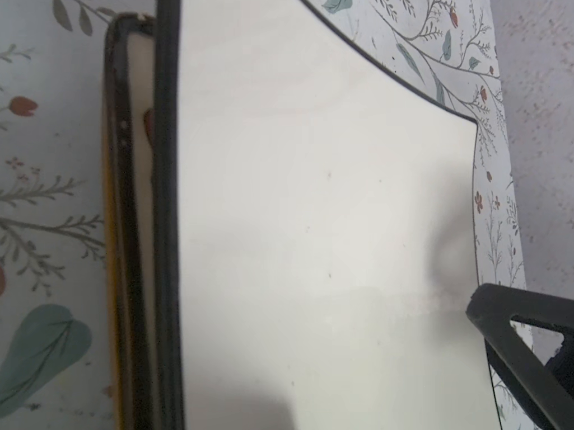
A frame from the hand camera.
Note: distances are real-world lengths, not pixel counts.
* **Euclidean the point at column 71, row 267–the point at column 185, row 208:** 5.6 centimeters
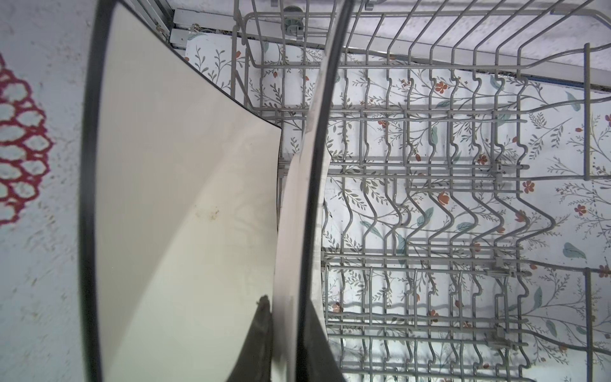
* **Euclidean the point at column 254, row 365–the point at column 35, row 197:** 30.4 centimeters
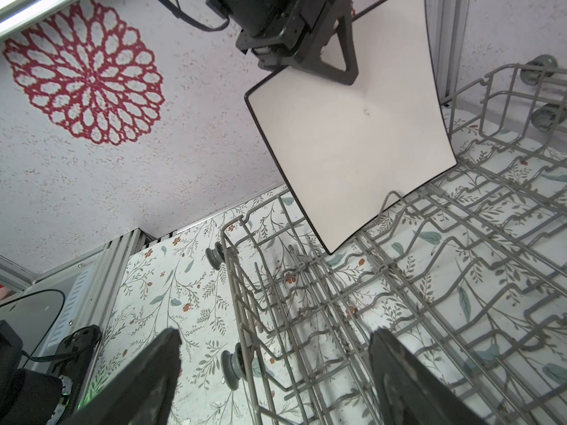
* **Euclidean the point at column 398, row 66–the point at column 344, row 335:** 28.6 centimeters
